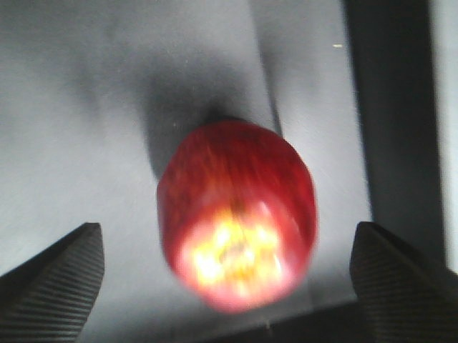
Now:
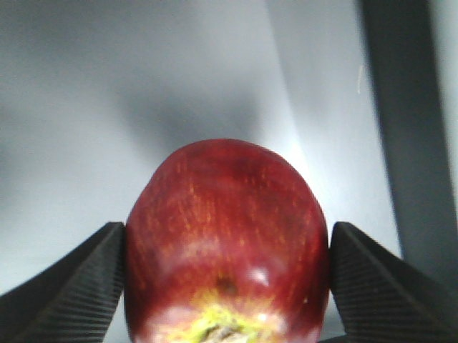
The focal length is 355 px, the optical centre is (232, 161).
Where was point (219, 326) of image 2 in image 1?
moved
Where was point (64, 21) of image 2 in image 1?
out of view
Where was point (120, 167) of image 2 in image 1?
[26, 130]
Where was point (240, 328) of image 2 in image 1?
moved
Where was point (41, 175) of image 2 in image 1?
out of view
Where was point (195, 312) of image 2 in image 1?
moved
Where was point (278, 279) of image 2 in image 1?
moved
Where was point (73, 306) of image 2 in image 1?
on the gripper
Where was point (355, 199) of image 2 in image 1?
[325, 169]
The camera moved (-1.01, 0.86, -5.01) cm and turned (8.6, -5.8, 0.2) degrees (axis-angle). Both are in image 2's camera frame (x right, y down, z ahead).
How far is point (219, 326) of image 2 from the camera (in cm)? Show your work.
In image 1: it moved, so can't triangulate
Estimated depth ≈ 9.7 cm
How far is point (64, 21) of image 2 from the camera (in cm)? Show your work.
In image 1: out of view, so can't triangulate
Estimated depth ≈ 21.3 cm
